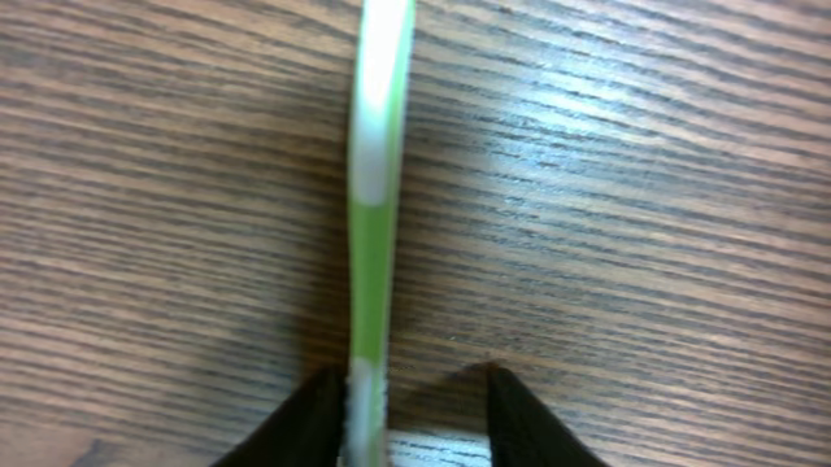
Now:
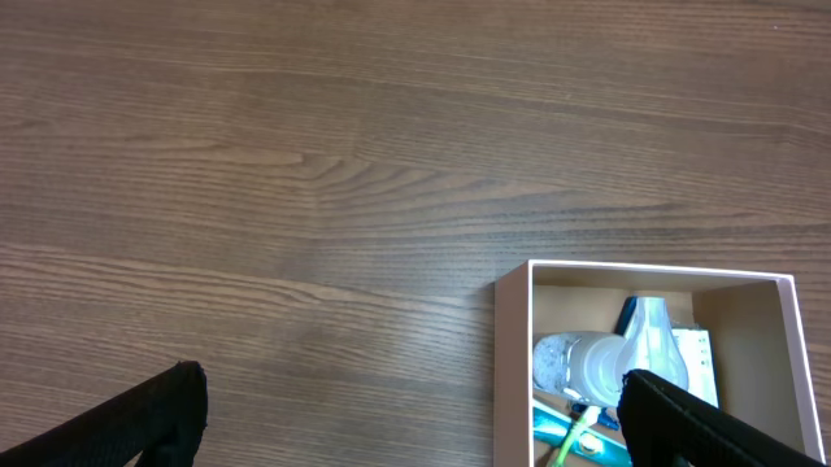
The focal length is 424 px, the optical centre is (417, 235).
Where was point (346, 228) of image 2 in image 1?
out of view
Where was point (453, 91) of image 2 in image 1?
out of view
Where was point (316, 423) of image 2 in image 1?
[224, 272]
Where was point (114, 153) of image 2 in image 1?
out of view
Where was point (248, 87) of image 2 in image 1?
out of view
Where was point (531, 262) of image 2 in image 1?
out of view
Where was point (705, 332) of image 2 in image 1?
out of view
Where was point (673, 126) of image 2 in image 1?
out of view
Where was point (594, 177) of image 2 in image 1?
out of view
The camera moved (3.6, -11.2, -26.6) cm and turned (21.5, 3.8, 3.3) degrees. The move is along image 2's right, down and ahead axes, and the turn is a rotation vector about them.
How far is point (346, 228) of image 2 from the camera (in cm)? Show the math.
In image 1: out of view, so can't triangulate
Depth ≈ 38.9 cm
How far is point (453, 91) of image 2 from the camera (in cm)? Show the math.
In image 1: out of view, so can't triangulate
Depth ≈ 43.0 cm
